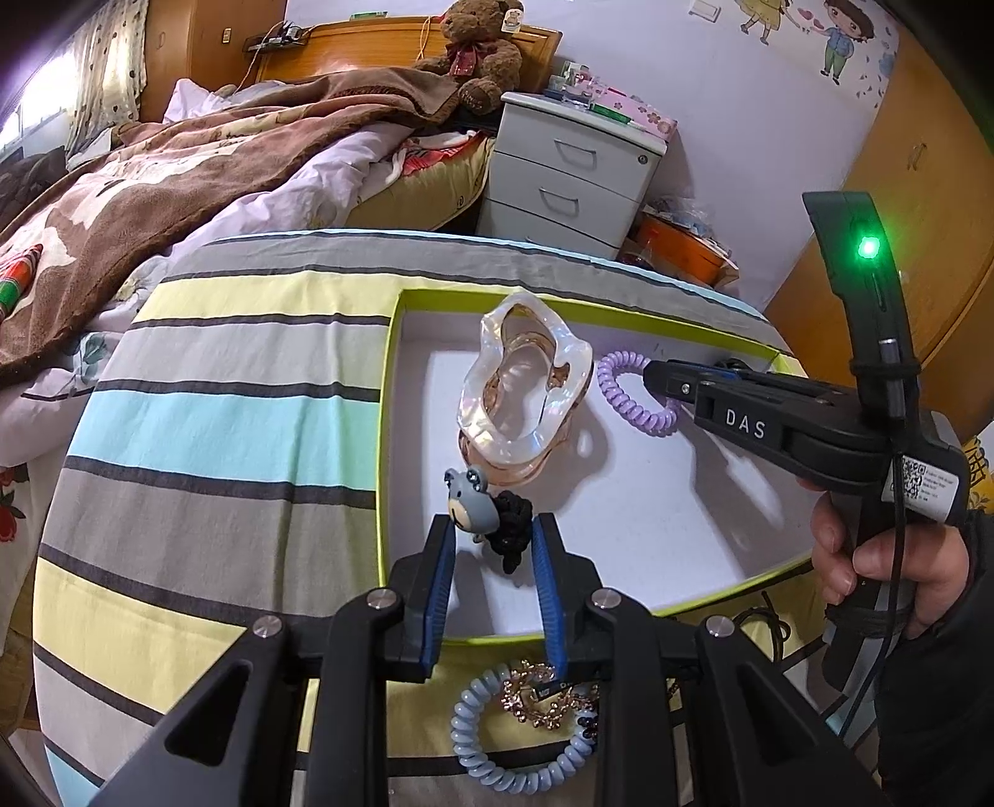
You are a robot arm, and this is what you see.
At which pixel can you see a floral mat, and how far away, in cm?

I can't tell, because I don't see any floral mat.

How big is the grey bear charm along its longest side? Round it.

The object referred to as the grey bear charm is roughly 2 centimeters long.

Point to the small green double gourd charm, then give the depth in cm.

I can't tell, because I don't see any small green double gourd charm.

